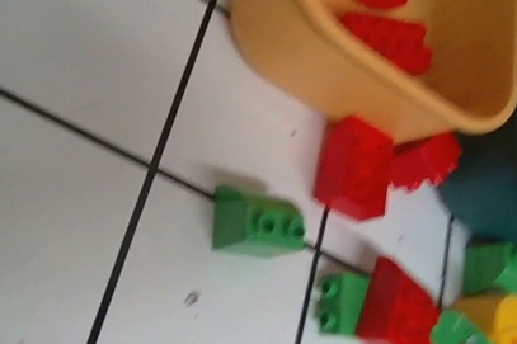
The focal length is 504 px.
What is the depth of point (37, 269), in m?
0.196
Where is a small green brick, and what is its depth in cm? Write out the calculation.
Location: (345, 304)
Opposite edges: (338, 334), (345, 272)
Apparent span = √((345 - 338)² + (334 - 272)²) = 62 px
True span ≈ 3.1 cm
Distance from the camera = focal length × true span / apparent span = 504 × 3.1 / 62 = 25.2 cm
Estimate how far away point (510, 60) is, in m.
0.274
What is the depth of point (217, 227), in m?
0.234
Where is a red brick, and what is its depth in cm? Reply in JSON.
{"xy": [399, 311], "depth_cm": 24.0}
